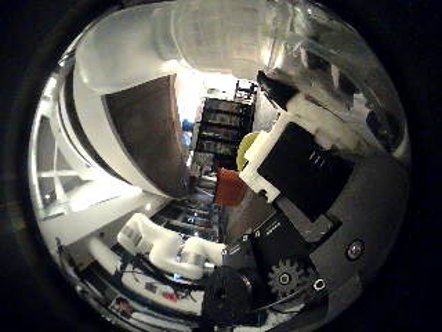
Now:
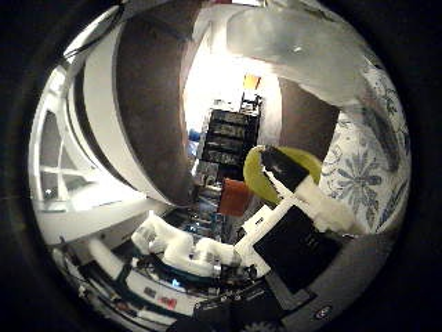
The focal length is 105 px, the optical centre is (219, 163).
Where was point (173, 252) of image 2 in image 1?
[158, 254]
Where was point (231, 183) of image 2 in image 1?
[226, 173]
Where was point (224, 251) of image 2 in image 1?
[213, 249]
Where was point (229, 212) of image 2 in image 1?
[226, 202]
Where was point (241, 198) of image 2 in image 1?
[236, 188]
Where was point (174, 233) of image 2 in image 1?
[159, 232]
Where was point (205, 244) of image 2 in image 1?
[193, 243]
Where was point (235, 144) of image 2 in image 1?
[230, 133]
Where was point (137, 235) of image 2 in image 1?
[121, 236]
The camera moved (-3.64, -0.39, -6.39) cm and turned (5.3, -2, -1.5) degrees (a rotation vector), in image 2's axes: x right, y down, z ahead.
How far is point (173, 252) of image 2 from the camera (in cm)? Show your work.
In image 1: (158, 254)
Lens distortion: too large to triangulate
Depth by eye: about 29.0 cm
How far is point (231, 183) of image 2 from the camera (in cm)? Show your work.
In image 1: (226, 173)
Lens distortion: small
With the camera's turn undone = (226, 173) rotated by (-5.3, 2, 1.5) degrees = (229, 183)
Parallax in x = 229 - 231 = -2 px, too small to triangulate
Depth by eye: about 259.8 cm
